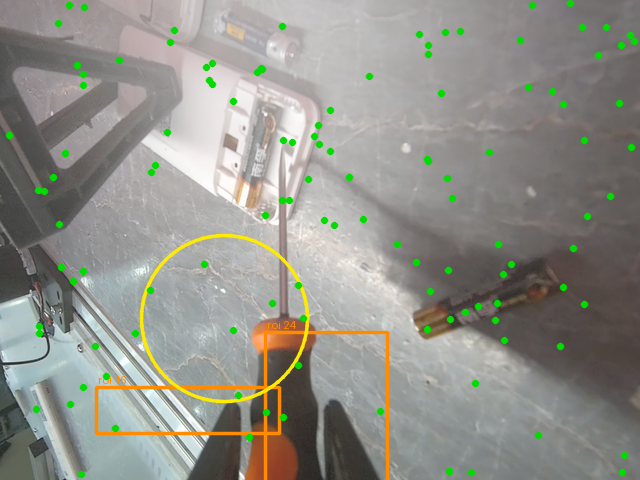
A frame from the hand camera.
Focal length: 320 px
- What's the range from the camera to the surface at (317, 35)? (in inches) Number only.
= 5
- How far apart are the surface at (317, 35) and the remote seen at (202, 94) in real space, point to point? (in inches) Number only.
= 2
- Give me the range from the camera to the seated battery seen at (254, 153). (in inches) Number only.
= 5
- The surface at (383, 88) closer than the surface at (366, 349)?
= yes
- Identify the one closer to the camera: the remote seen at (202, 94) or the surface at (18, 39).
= surface at (18, 39)
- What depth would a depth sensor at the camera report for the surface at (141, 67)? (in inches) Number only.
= 5
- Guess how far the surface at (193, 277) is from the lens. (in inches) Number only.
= 8
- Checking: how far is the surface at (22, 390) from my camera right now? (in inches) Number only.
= 23
